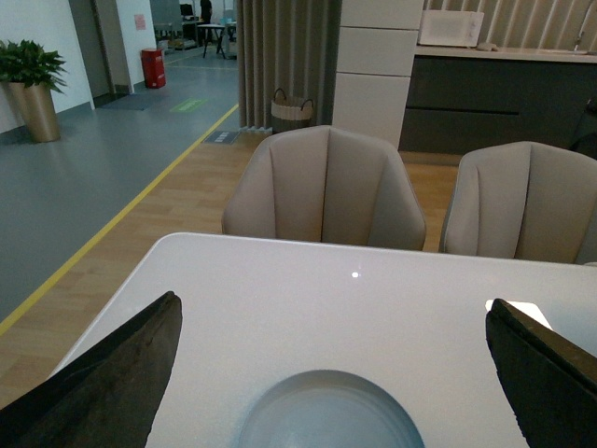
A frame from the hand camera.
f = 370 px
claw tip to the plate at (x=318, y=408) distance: 39.5 cm.
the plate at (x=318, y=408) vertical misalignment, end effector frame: 33.9 cm down.
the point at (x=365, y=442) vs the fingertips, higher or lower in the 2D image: Lower.
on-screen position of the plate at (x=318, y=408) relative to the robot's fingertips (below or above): Below.
